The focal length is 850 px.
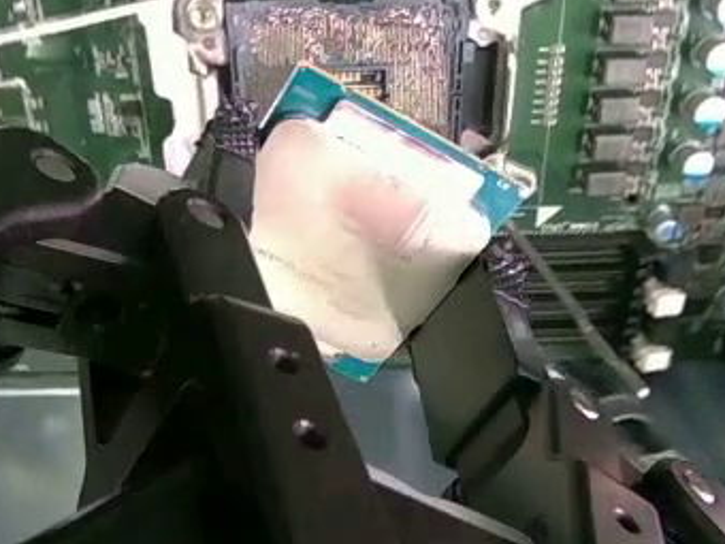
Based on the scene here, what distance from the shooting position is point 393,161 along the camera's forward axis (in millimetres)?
140

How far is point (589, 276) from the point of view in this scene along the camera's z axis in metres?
0.253

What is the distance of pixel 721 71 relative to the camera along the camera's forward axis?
21.5 cm

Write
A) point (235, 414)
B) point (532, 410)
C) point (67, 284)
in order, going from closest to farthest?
point (235, 414) → point (67, 284) → point (532, 410)

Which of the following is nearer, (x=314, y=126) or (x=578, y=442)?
(x=578, y=442)

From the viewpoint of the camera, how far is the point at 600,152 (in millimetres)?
228

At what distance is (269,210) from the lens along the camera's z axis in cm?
14.4

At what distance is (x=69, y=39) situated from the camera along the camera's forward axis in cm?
21.0

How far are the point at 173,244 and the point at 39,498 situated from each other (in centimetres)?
15.6

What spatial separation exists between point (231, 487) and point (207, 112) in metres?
0.155

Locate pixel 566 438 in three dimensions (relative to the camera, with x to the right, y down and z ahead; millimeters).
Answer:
(26, 22, 112)

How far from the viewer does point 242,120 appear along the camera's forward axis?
13.6 cm

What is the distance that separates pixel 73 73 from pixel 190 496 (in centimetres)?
16.9

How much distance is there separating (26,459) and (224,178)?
15.3 cm

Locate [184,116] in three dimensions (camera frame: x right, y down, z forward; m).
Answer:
(-0.045, -0.040, 0.213)

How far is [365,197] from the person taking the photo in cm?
14.4

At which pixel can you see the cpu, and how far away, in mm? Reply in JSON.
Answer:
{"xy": [361, 231], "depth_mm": 148}

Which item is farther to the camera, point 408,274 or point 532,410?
point 408,274
